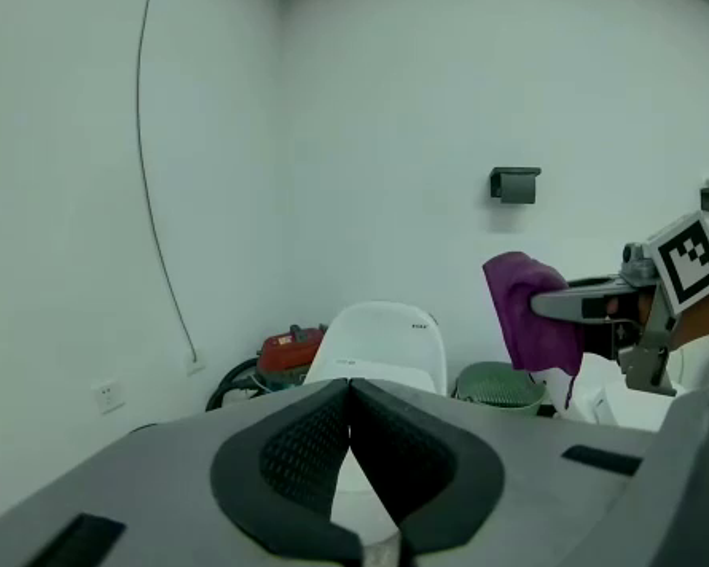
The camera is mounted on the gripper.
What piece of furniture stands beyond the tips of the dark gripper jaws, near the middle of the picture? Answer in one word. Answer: Chair
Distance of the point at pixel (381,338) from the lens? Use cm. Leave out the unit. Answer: 80.9
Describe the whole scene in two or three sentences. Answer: A gripper with dark, textured jaws reaches over a grey surface in a room with plain pale walls. Beyond it are a white chair, a red and black object and a green basket-like container, while a second gripper on the right holds a purple cloth. A thin cable runs down the left wall, and a dark fixture is mounted on the back wall.
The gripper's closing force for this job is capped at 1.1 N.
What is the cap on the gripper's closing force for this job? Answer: The gripper's closing force is capped at 1.1 N.
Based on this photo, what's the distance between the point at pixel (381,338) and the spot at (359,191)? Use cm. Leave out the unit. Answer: 67.8
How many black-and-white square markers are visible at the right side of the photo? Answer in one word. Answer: One
